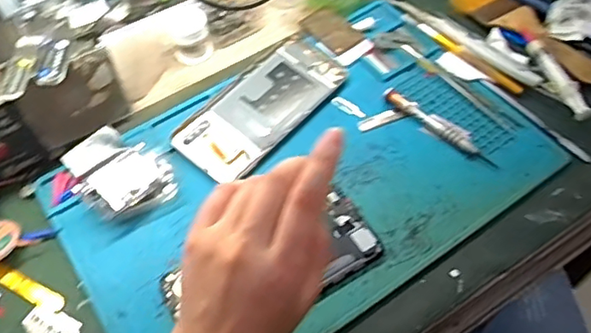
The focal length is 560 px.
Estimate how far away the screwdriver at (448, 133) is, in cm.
48.1
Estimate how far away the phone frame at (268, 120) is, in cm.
50.2
